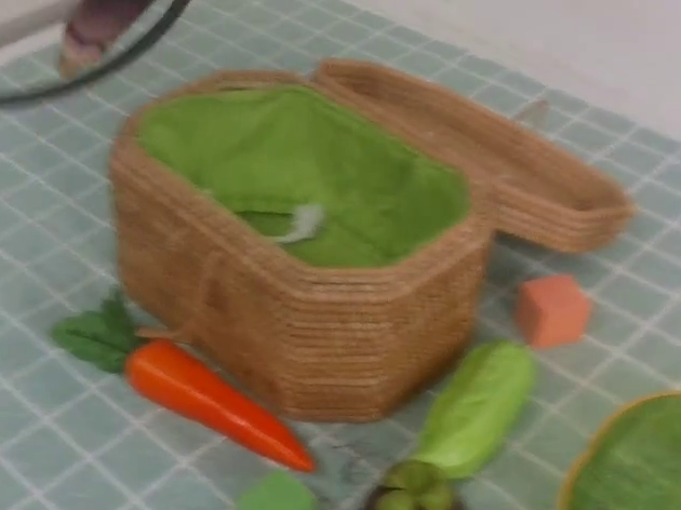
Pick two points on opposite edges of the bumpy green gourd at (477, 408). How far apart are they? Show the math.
Real span ≈ 4.7 cm
Opposite edges: (444, 388), (510, 428)
Span in the image = √((510 − 444)² + (428 − 388)²) = 77 px
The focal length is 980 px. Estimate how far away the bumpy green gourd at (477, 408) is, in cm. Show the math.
Depth = focal length × real span ÷ span in the image = 980 × 4.7 ÷ 77 = 59.8 cm
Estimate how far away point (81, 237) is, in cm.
81.2
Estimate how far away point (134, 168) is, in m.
0.65
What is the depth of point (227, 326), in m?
0.64
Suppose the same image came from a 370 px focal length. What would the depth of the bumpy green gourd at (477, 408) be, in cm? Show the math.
Depth = focal length × real span ÷ span in the image = 370 × 4.7 ÷ 77 = 22.6 cm
